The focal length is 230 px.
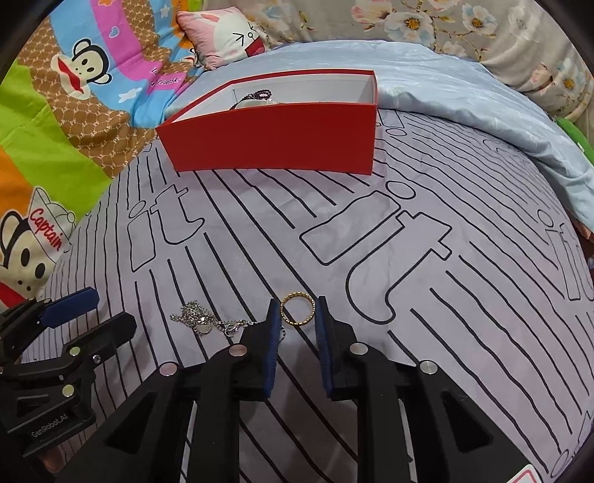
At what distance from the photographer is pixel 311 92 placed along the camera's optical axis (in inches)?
11.26

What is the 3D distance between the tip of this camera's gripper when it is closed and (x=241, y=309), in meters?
0.035

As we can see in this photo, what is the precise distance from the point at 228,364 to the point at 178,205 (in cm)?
18.1

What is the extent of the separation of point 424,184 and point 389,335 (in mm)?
133

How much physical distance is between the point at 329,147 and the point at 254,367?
16.8 centimetres

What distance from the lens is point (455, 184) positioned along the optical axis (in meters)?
0.169

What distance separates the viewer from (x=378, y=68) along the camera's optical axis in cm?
36.1

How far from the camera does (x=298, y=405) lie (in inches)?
3.80

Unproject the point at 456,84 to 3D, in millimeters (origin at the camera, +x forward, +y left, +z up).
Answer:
(312, -347, 361)

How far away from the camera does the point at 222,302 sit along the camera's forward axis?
5.39 inches

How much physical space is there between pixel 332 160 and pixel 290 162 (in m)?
0.040

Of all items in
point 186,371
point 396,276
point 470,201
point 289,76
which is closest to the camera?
point 186,371

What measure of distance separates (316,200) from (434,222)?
9.3 centimetres

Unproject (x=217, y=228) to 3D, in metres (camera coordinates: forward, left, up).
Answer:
(0.173, 0.063, 0.017)

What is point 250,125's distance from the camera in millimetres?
174

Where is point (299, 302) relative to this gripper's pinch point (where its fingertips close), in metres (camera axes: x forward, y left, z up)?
(0.001, 0.000, 0.006)

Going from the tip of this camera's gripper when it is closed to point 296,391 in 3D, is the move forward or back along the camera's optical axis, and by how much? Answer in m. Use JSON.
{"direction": "back", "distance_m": 0.028}

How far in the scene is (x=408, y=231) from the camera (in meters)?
0.147

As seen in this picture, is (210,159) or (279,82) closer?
(210,159)

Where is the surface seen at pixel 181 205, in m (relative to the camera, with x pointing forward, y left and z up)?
(0.199, 0.113, 0.043)

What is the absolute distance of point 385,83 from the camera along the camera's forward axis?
0.880 feet

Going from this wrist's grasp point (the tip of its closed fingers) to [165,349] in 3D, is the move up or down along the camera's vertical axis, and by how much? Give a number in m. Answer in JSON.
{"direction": "down", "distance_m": 0.027}

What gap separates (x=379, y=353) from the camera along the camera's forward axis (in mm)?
73

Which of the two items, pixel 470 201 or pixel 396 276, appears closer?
pixel 396 276

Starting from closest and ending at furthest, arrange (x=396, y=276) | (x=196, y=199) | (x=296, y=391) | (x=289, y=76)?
(x=296, y=391) < (x=396, y=276) < (x=196, y=199) < (x=289, y=76)

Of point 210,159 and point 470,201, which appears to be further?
point 210,159

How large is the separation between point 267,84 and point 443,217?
31.5cm
